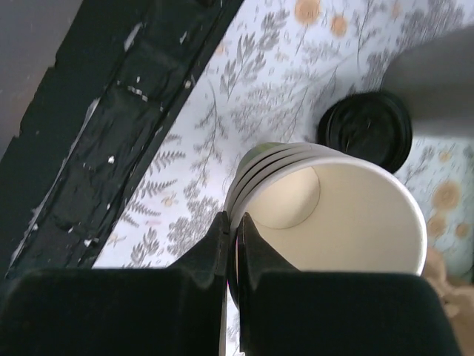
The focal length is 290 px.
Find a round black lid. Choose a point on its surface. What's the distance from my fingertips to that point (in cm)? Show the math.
Where the fingertips would meet: pixel (234, 218), depth ~ 14.9 cm
Round black lid: pixel (367, 126), depth ~ 29.8 cm
Forward = object depth - fingertip depth = 29.8 - 14.9 = 14.9 cm
Right of the fingertips ~ 13.6 cm
Down from the fingertips ~ -7.5 cm
Total distance = sqrt(forward**2 + right**2 + down**2) = sqrt(14.9**2 + 13.6**2 + (-7.5)**2) = 21.5 cm
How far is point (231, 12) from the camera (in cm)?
30.3
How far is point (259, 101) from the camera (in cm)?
31.9
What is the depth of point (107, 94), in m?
0.301
